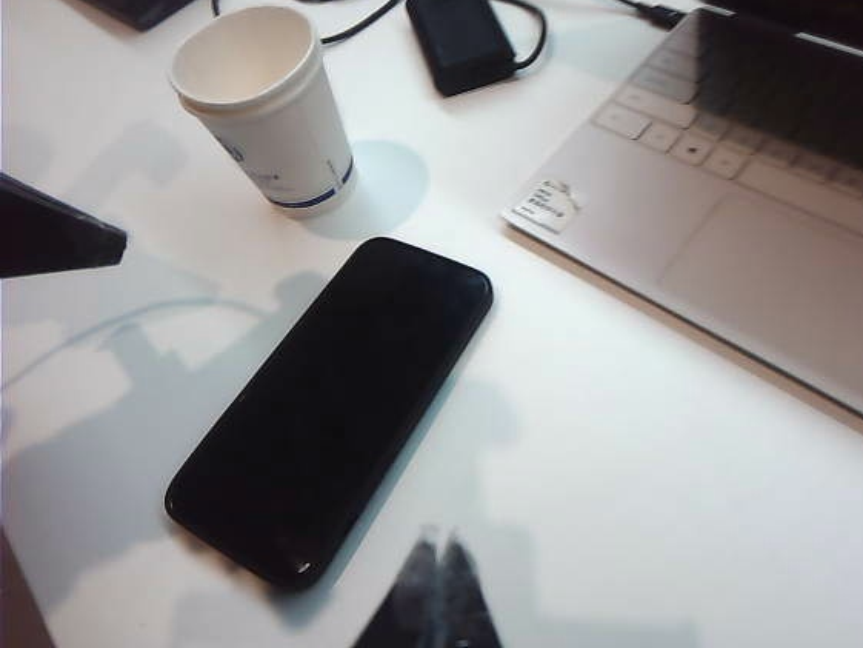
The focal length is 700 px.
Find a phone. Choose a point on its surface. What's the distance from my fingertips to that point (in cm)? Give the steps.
Where the fingertips would meet: at (435, 548), depth: about 9.6 cm
Phone: at (331, 405), depth: about 31.1 cm
Forward = object depth - fingertip depth = 31.1 - 9.6 = 21.5 cm
Right of the fingertips: about -6.6 cm
Down from the fingertips: about 2.0 cm
Total distance = sqrt(forward^2 + right^2 + down^2) = sqrt(21.5^2 + (-6.6)^2 + 2.0^2) = 22.6 cm
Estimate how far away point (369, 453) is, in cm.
29.5
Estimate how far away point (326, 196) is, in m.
0.39
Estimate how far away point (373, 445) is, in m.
0.30
